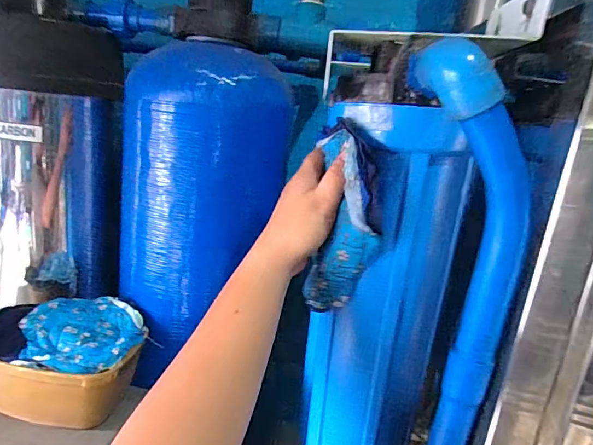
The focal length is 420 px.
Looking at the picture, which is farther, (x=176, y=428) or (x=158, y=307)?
(x=158, y=307)

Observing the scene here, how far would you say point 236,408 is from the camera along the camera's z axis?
299 mm

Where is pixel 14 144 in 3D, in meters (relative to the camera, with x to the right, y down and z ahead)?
(-0.430, -0.119, 0.599)

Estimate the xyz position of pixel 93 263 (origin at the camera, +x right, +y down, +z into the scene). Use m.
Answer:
(-0.347, 0.070, 0.682)

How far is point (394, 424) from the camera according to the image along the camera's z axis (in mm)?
420

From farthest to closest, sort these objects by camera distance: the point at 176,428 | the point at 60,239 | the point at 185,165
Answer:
the point at 60,239, the point at 185,165, the point at 176,428

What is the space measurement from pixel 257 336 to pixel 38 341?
36.8cm

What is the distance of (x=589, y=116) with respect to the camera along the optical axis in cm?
25.7

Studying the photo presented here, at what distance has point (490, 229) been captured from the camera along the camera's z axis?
0.286 m

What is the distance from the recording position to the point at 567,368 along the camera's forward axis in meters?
0.292

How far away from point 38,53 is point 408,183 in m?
0.563

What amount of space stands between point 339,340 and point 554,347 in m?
0.174

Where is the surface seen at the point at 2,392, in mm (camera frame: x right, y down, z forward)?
(-357, 206, 473)

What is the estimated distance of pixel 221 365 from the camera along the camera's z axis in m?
0.302

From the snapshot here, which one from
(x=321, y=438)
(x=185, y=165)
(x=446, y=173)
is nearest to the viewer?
(x=446, y=173)

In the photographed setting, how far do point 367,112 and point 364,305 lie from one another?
167 millimetres

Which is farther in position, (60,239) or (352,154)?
(60,239)

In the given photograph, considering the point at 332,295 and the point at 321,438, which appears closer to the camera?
the point at 332,295

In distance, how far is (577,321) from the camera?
0.936ft

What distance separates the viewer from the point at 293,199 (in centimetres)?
35.6

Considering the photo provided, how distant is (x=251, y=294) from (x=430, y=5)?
2.689ft

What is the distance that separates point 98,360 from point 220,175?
0.296 m

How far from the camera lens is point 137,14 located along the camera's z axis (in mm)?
607
